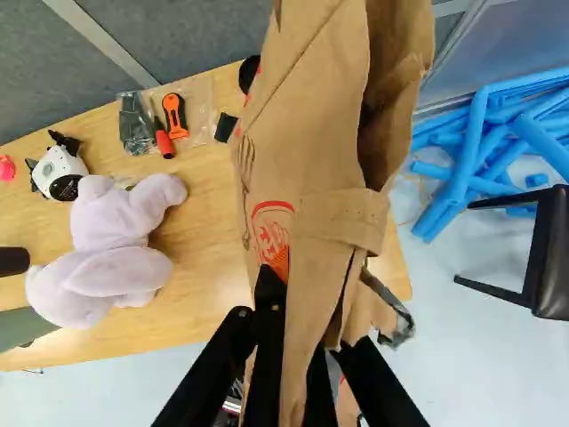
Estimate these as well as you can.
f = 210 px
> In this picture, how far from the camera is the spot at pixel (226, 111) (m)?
~0.483 m.
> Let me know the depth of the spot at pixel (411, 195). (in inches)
~43.7 in.
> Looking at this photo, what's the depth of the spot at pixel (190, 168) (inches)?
~19.0 in.
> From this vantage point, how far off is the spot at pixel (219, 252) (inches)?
~18.4 in.
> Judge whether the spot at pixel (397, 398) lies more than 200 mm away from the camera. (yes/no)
No.
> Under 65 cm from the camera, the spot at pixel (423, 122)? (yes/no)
No.
